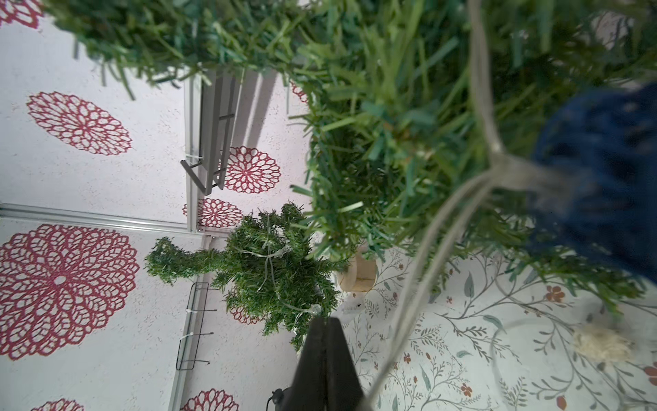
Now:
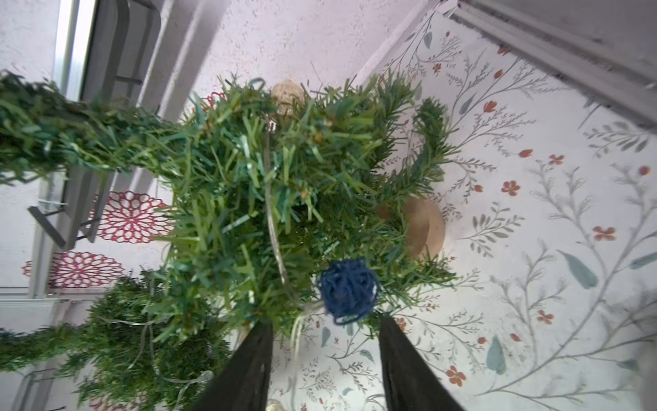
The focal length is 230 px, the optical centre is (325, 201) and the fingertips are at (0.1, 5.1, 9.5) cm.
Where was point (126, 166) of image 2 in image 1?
[264, 62]
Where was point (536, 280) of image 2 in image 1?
out of view
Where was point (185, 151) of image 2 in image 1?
[329, 31]
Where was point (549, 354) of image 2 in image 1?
out of view
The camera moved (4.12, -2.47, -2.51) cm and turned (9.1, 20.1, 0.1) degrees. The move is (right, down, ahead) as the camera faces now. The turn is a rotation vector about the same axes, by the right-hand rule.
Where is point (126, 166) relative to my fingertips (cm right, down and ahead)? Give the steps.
In image 1: (264, 62)
Lens distortion: small
Corrected for the turn = (264, 62) rotated by (-9.1, -20.1, -0.1) degrees = (174, 90)
Parallax in y = 90 − 166 = -76 px
Pixels from centre = 90 − 201 = -111 px
Depth = (focal length × move down − pixels from centre × move ahead) / parallax = (230 × (-2.47) − (-111) × (-2.51)) / (-76) = (-568.1 − 278.61) / (-76) = -846.71 / (-76) = 11.1 cm
Right of the camera = (x − centre x) × depth / focal length = (126 − 325) × 11.1 / 230 = -9.6 cm
Down from the camera = (y − centre y) × depth / focal length = (166 − 201) × 11.1 / 230 = -1.7 cm
From the fingertips = (right, down, depth) − fingertips = (-9.6, -1.7, 11.1) − (0.1, 5.1, 9.5) = (-9.7, -6.8, 1.6) cm
Between the fingers? no
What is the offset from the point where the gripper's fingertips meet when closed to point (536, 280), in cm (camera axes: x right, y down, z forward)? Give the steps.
In image 1: out of view, so can't triangulate
Estimated depth ≈ 23.1 cm
Right of the camera ≈ 21.3 cm
Down from the camera ≈ 7.5 cm
From the fingertips = (right, down, depth) − fingertips = (21.3, 7.5, 23.1) − (0.1, 5.1, 9.5) = (21.2, 2.4, 13.6) cm
Between the fingers? no
